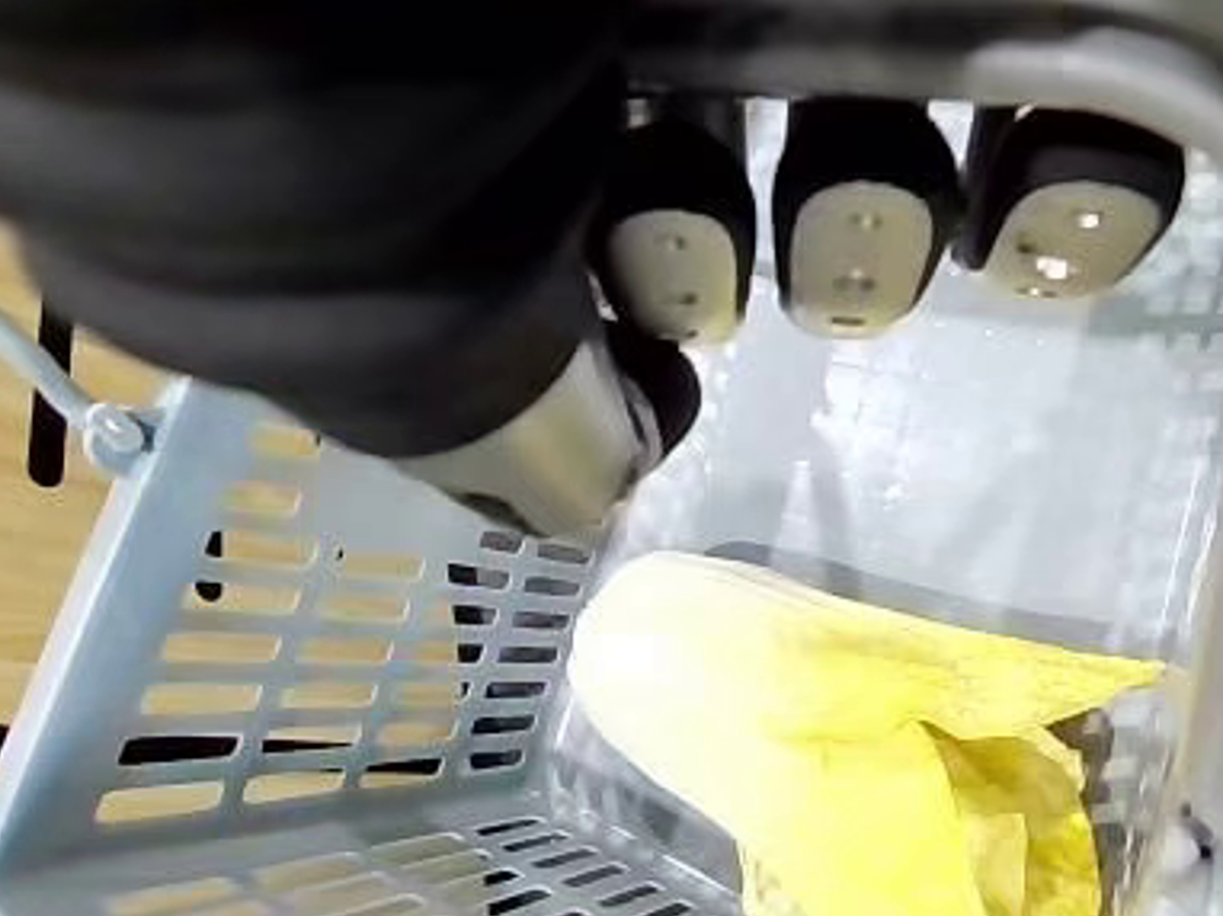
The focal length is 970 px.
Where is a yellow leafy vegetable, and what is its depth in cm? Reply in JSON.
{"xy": [878, 760], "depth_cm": 31.4}
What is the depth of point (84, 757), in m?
0.277
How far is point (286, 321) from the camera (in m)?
0.064
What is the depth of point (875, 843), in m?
0.301
